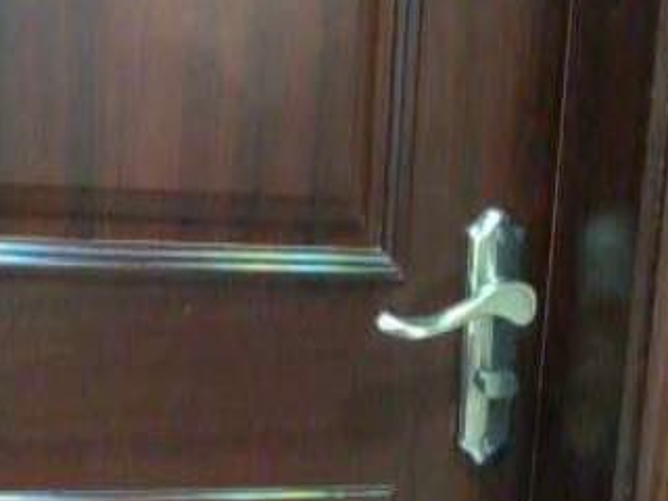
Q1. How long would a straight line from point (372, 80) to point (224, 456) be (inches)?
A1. I'd say 9.4 inches.

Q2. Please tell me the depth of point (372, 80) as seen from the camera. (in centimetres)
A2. Roughly 52.0 centimetres from the viewpoint.

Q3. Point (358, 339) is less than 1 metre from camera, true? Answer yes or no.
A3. Yes

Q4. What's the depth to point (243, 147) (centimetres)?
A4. Roughly 50.1 centimetres from the viewpoint.

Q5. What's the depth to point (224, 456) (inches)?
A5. About 20.0 inches.

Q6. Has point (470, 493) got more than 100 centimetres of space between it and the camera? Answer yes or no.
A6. No

